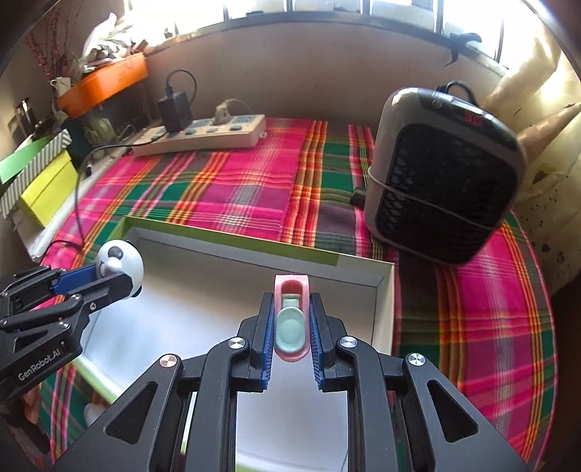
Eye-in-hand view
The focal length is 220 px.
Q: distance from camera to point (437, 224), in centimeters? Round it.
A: 14
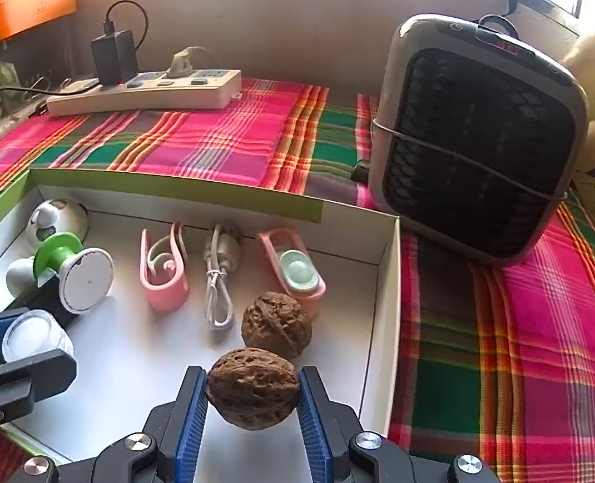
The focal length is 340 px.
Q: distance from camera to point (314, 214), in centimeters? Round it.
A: 17
